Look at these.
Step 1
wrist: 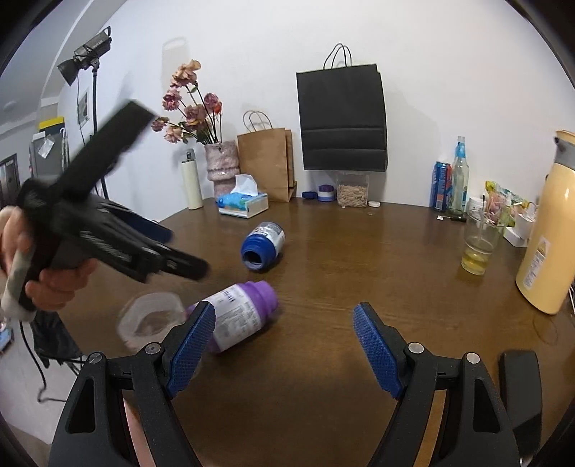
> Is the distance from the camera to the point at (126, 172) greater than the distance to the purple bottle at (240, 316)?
yes
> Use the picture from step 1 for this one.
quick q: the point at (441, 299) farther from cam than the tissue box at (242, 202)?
no
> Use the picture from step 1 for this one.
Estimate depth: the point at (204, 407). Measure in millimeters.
164 mm
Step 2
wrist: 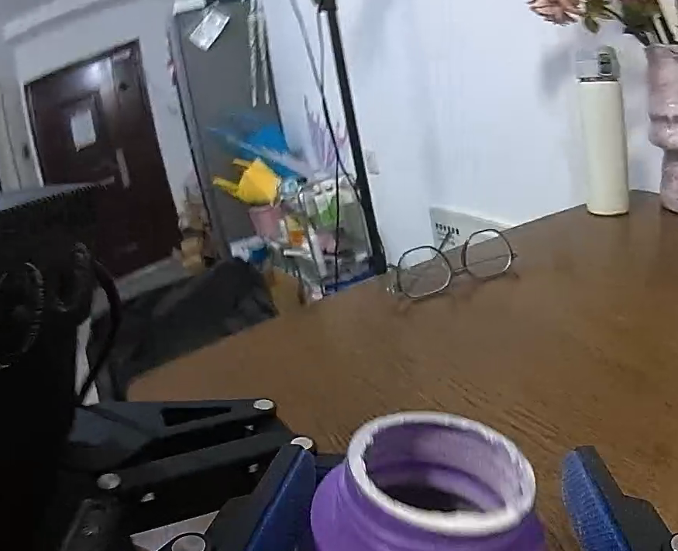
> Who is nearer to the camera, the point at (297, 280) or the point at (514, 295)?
the point at (514, 295)
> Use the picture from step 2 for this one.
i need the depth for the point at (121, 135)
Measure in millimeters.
3745 mm
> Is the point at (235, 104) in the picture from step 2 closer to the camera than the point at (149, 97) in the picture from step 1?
no
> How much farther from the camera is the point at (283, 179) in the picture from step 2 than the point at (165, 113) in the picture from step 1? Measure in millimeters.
1401 mm
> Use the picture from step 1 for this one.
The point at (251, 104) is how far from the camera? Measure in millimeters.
714 mm
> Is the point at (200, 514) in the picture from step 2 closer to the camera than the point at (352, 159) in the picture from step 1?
yes
